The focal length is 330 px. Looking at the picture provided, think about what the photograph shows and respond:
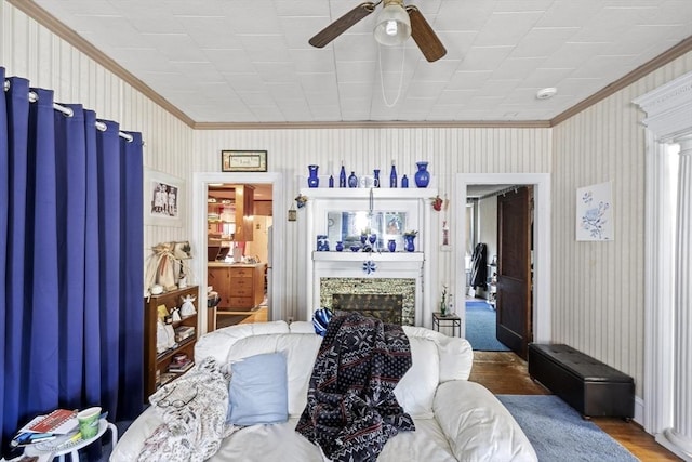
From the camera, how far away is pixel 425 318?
3.51 metres

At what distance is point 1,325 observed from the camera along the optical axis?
153 centimetres

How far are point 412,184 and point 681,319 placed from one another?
7.73 ft

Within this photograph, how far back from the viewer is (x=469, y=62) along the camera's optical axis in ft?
7.84

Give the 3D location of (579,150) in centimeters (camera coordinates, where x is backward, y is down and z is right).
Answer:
(-311, -75, 220)

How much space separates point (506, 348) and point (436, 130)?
2830 millimetres

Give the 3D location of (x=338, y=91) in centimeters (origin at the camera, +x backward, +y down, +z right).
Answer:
(-287, -121, -6)

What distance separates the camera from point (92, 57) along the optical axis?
224 cm

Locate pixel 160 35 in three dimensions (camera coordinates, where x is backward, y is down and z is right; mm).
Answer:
(-2080, -1234, -1169)

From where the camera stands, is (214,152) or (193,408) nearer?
(193,408)

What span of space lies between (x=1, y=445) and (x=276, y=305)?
2.34 metres

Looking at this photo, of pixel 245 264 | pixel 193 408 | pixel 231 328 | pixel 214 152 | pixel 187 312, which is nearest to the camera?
pixel 193 408

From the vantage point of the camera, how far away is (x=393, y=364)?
1.79 metres

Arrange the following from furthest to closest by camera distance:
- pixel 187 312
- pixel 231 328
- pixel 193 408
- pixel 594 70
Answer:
pixel 187 312 > pixel 594 70 > pixel 231 328 > pixel 193 408

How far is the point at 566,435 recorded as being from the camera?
229 cm

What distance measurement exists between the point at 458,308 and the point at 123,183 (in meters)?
3.34

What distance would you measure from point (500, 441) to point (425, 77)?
2.42 meters

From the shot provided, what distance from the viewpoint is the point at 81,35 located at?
2.09m

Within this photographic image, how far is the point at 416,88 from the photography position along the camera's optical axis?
2.80m

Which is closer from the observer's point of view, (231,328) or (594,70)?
(231,328)

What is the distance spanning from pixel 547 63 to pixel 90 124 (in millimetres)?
3108

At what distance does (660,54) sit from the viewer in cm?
227

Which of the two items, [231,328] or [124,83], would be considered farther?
[124,83]
